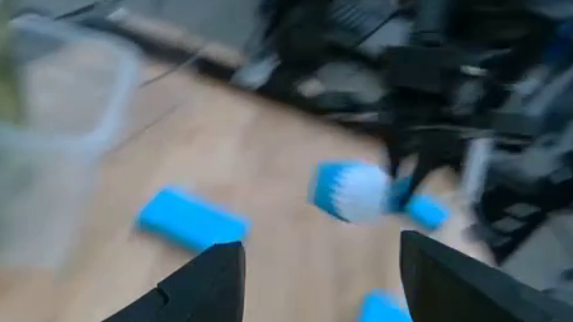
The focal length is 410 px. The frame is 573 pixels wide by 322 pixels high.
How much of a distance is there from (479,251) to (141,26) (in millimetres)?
724

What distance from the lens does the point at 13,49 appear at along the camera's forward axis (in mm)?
323

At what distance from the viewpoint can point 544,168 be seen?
0.819 meters

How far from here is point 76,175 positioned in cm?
28.2

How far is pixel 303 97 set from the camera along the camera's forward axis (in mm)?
767

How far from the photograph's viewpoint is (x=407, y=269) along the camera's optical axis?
10.0 cm

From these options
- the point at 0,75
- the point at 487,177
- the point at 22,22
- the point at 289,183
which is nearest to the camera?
the point at 0,75

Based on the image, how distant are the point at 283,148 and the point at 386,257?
0.229m

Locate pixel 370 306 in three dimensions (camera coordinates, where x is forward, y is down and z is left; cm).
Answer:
(41.2, 14.6, -8.4)

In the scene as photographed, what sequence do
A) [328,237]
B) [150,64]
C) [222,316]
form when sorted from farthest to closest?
[150,64] → [328,237] → [222,316]

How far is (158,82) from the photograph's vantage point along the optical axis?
67.3 centimetres

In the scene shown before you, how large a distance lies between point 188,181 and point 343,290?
0.222m

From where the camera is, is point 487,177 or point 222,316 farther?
point 487,177

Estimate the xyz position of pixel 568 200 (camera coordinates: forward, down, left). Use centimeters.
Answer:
(80.6, 7.7, -55.2)

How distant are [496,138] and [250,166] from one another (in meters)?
0.316

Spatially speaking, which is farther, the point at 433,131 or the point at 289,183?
the point at 289,183

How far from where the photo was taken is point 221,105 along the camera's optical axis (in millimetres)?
685

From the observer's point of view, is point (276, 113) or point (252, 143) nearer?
point (252, 143)

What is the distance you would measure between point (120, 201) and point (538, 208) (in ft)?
2.552

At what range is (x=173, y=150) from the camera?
53.9 centimetres

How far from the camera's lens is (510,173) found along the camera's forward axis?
80.3 centimetres

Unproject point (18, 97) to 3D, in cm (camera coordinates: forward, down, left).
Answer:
(35.1, -5.5, 23.2)

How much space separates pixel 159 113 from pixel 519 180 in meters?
0.676
